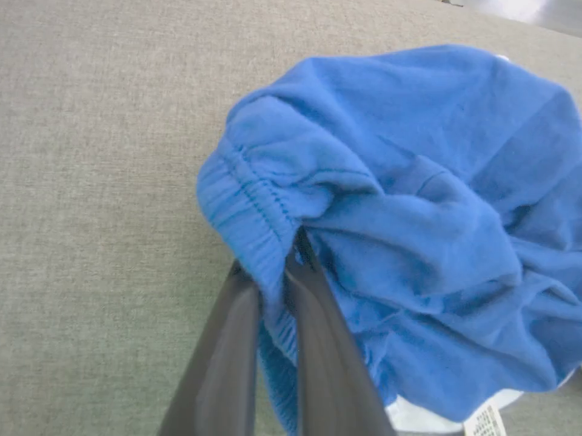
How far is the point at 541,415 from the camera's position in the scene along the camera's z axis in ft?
0.546

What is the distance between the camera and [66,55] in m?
0.155

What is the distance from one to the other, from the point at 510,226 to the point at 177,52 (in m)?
0.204

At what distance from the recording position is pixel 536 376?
0.495 feet

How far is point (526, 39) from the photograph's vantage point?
27.2 cm

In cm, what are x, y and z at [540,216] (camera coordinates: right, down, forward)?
(11.7, -0.1, 14.8)

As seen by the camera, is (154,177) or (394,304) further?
(154,177)

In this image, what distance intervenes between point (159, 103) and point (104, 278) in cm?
9.6

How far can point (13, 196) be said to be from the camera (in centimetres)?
12.8

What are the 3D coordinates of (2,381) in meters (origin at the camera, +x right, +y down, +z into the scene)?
(-0.120, 0.069, 0.111)

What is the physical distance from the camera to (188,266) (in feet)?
0.452

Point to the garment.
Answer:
(423, 182)

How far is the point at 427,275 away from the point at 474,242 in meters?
0.022

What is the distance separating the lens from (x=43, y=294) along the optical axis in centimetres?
12.2

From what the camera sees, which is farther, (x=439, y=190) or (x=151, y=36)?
(x=151, y=36)

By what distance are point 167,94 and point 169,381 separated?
0.145 meters

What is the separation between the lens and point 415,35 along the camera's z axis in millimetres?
231

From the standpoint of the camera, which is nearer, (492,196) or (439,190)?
(439,190)
